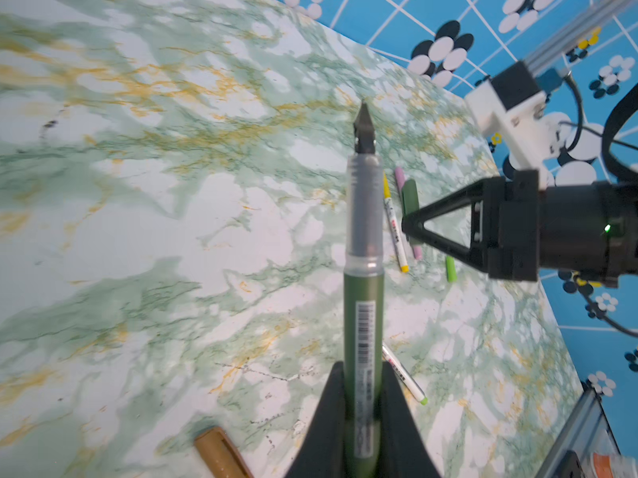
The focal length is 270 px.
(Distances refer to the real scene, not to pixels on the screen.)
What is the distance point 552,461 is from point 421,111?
23.60 inches

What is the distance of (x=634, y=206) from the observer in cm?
12.6

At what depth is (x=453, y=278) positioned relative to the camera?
1.278ft

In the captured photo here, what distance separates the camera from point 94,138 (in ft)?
0.765

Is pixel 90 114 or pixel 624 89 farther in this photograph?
pixel 624 89

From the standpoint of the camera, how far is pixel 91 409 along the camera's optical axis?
7.56 inches

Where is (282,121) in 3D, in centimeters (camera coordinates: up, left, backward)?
(13.4, 4.2, -32.6)

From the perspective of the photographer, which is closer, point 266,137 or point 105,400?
point 105,400

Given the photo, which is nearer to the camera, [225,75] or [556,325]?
[225,75]

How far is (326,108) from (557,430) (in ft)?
2.044

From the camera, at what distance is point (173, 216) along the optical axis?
0.795 ft

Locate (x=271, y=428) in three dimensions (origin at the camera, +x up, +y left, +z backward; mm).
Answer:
(-140, 35, -231)

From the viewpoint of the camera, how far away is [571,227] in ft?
0.472

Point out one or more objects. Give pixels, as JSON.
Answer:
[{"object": "green pen", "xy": [363, 289]}]

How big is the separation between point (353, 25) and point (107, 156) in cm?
45.0

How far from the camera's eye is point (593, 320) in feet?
1.717

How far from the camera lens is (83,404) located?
0.191m

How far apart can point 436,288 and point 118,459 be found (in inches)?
13.61
